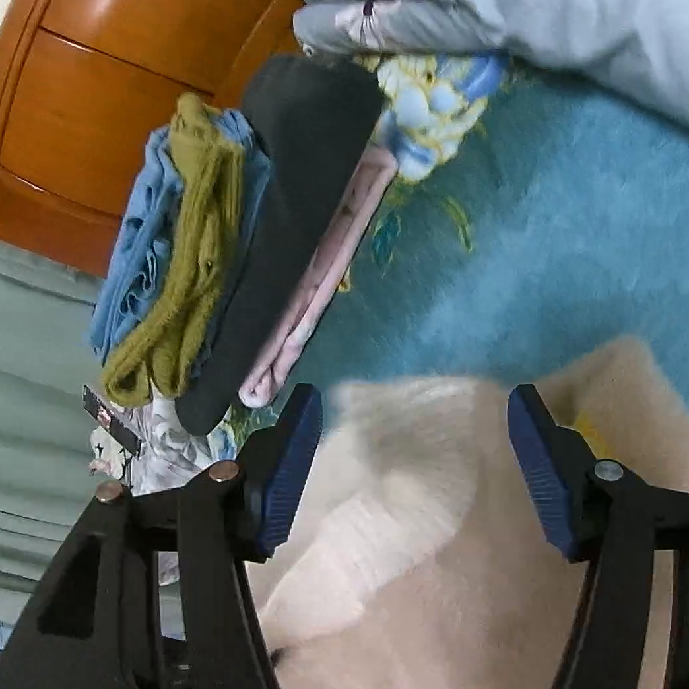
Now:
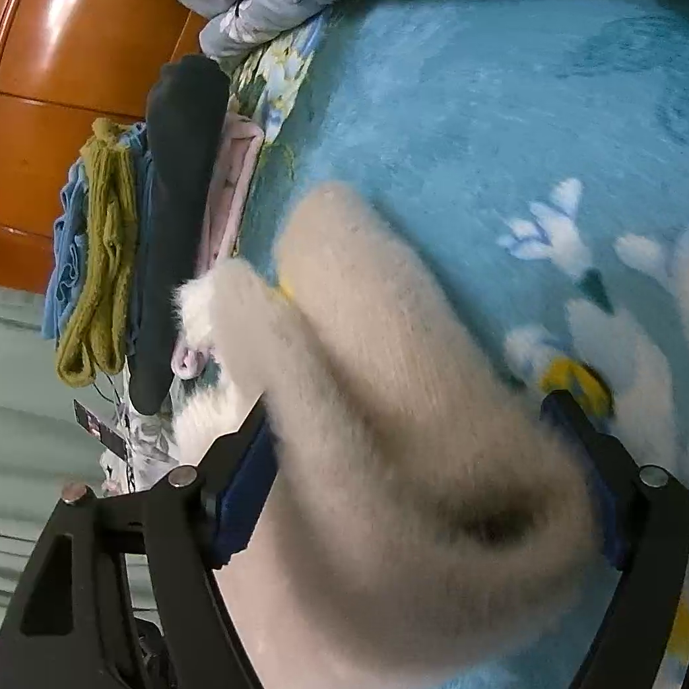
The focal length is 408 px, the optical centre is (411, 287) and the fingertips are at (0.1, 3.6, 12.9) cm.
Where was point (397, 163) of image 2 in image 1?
[648, 302]
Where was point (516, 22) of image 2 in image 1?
out of view
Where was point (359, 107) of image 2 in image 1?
[588, 213]
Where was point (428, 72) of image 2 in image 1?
[685, 222]
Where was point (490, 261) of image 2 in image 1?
out of view
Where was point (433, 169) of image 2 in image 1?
out of view
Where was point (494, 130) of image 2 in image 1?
out of view
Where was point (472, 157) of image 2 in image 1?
out of view
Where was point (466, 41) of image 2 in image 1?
out of view
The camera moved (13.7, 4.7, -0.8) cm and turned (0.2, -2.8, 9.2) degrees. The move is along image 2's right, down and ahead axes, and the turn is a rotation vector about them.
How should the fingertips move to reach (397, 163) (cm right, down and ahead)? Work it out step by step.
In image 1: (648, 302)
Lens distortion: too large to triangulate
Depth by eye: about 18.7 cm
Right of the camera: about -0.6 cm
Down from the camera: about -5.9 cm
Offset = (right, down, depth) - fingertips = (-0.6, -5.9, 18.7) - (0.1, 3.6, 12.9) = (-0.7, -9.5, 5.8) cm
Between the fingers? no
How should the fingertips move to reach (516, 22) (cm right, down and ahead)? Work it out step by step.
In image 1: out of view, so can't triangulate
Depth by eye: about 13.6 cm
Right of the camera: about 4.3 cm
Down from the camera: about -10.8 cm
Offset = (right, down, depth) - fingertips = (4.3, -10.8, 13.6) - (0.1, 3.6, 12.9) = (4.2, -14.4, 0.7) cm
Between the fingers? no
